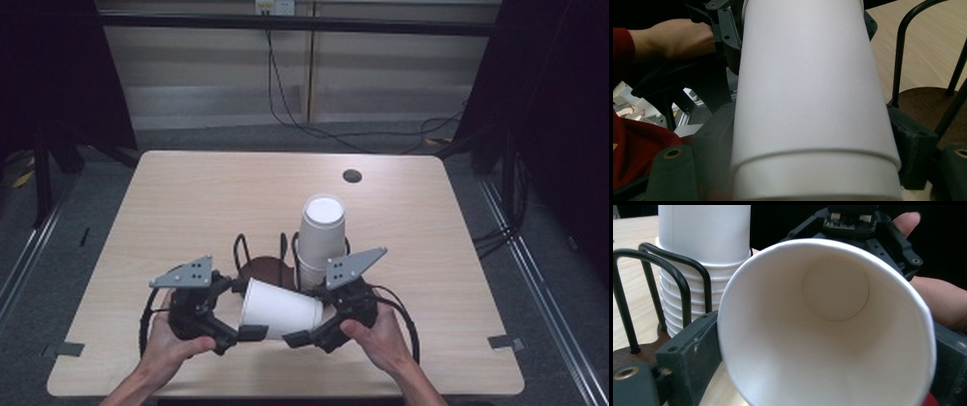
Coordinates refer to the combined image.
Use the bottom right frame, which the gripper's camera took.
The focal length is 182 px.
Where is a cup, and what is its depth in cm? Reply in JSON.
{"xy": [830, 331], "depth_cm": 12.9}
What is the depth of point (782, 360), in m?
0.095
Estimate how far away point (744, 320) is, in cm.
8.2
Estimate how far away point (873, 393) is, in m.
0.073
